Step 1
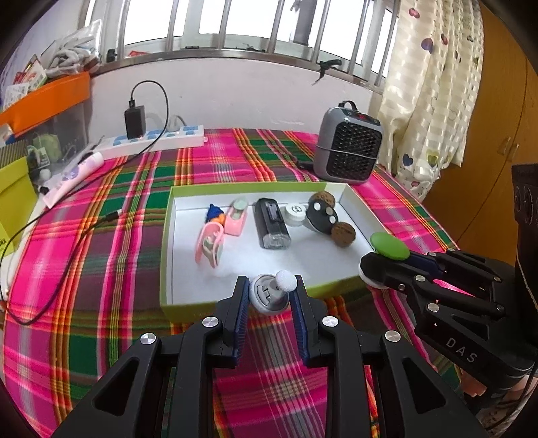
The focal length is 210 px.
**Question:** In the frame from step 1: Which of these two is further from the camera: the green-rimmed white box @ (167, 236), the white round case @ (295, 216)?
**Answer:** the white round case

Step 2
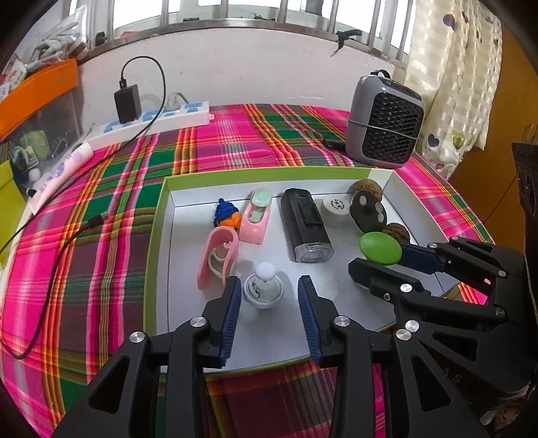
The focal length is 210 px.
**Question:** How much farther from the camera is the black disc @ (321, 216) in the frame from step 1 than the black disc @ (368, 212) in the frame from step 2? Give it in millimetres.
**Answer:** 73 mm

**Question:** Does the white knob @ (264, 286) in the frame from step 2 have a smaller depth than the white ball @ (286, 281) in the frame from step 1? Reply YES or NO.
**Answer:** NO

